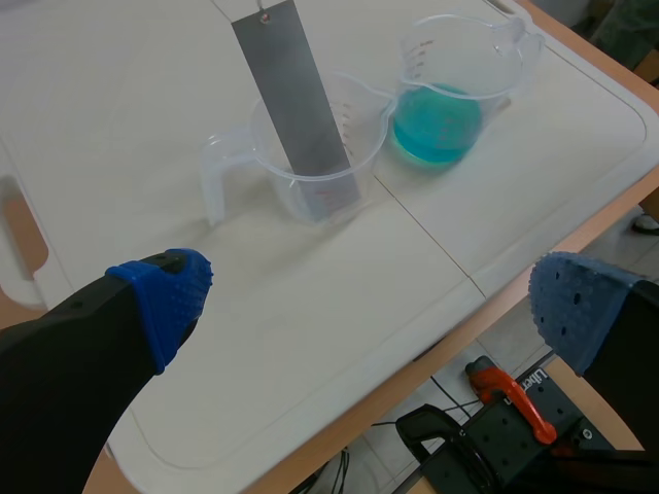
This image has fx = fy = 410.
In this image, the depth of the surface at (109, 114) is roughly 38.1 cm.
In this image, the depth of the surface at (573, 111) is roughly 39.1 cm.
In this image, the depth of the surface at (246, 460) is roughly 25.8 cm.
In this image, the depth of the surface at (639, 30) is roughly 98.3 cm.
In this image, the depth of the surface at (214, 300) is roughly 30.5 cm.
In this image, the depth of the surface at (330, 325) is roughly 29.9 cm.
